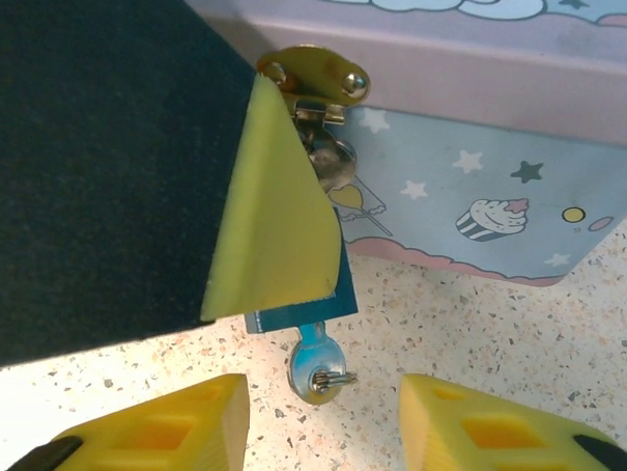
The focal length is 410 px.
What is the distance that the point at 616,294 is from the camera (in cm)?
18.9

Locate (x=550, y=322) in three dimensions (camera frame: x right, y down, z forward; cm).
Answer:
(10.9, 4.0, 18.3)

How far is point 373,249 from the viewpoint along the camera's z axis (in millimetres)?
125

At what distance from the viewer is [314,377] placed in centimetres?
8.4

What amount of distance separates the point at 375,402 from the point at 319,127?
0.414 ft

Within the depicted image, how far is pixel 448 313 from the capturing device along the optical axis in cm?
18.1

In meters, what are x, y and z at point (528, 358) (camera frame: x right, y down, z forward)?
(0.096, 0.055, 0.178)

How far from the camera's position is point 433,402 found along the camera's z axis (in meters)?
0.074

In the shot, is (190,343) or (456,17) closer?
(456,17)

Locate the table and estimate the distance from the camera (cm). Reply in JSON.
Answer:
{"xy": [482, 331], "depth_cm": 18.0}

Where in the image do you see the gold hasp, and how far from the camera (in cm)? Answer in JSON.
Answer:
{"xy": [316, 75], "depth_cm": 8.1}

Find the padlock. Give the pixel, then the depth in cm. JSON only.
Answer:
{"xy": [302, 311], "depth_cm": 7.8}

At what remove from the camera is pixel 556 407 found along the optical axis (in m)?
0.173

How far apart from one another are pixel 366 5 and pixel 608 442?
0.271 ft

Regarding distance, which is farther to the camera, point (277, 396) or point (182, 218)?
point (277, 396)

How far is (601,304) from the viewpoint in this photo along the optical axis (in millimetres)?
187

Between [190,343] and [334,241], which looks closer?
[334,241]

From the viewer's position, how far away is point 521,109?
3.02 inches

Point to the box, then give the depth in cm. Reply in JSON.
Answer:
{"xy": [482, 145], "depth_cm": 8.7}

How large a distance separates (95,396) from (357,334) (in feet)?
0.362
